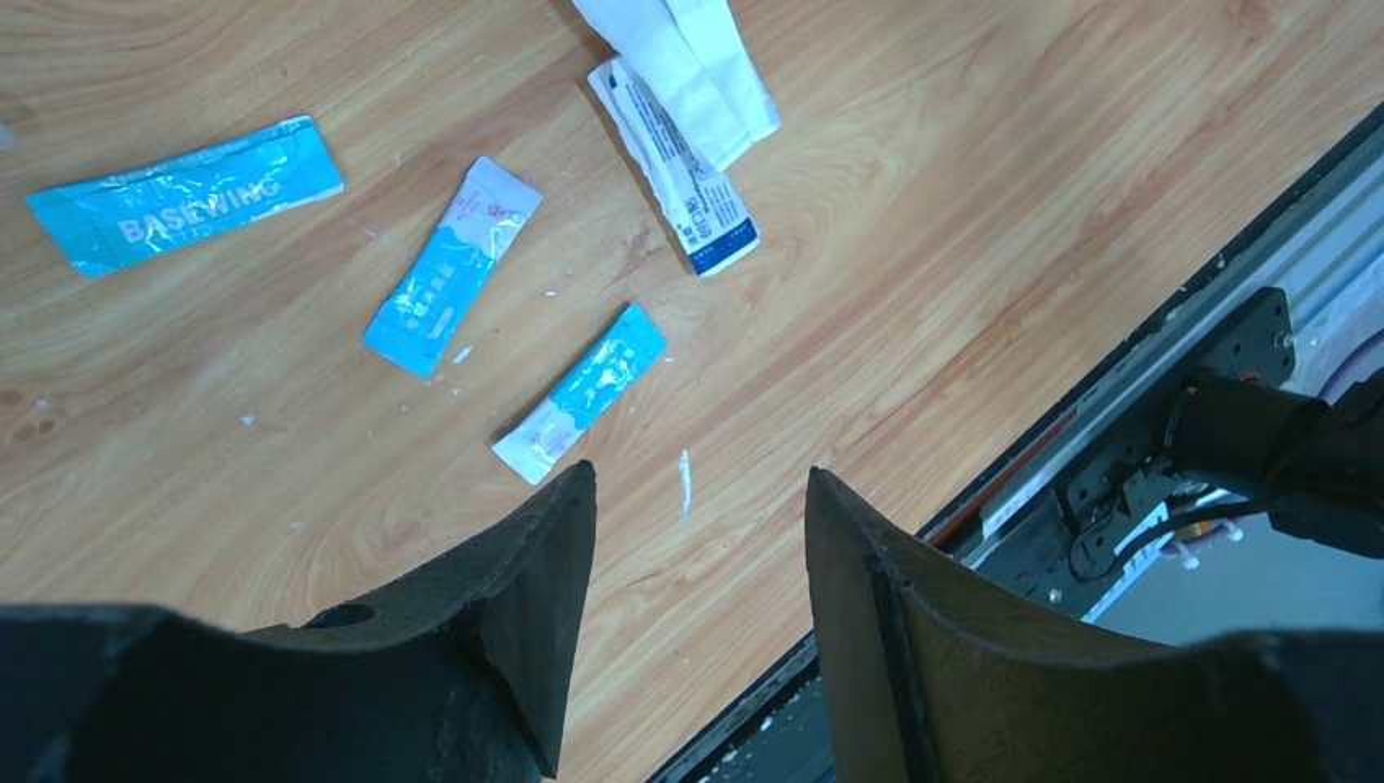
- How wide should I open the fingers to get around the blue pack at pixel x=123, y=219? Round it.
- 2 cm
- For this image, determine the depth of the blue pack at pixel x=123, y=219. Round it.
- 20 cm
